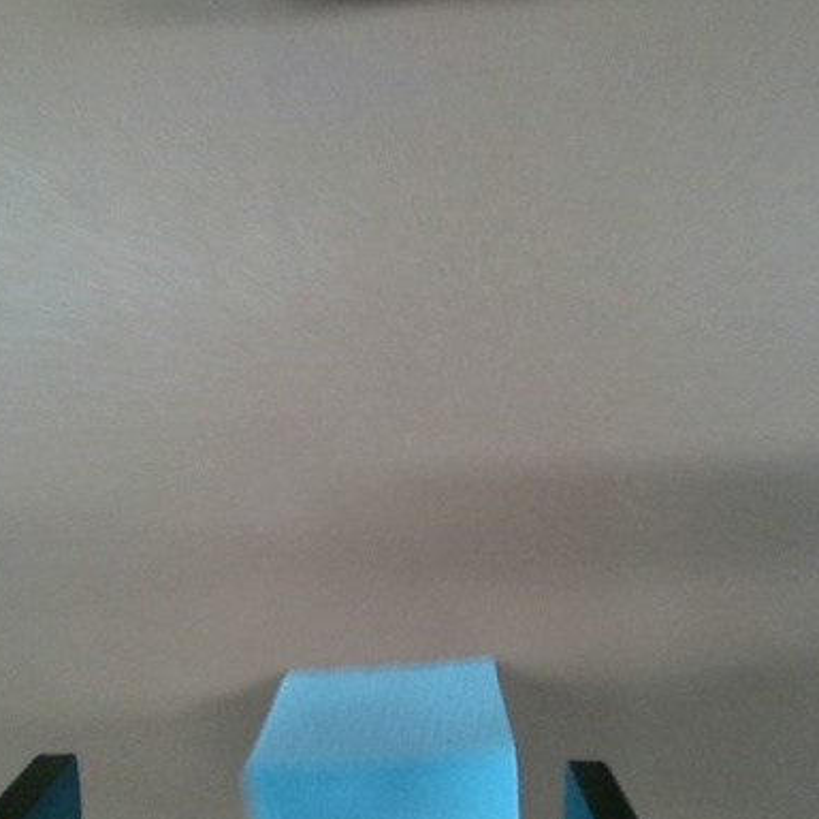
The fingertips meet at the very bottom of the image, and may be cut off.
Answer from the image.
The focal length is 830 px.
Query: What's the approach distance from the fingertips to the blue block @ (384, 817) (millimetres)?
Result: 6 mm
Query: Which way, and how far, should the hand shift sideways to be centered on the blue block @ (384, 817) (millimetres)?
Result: Right 11 mm
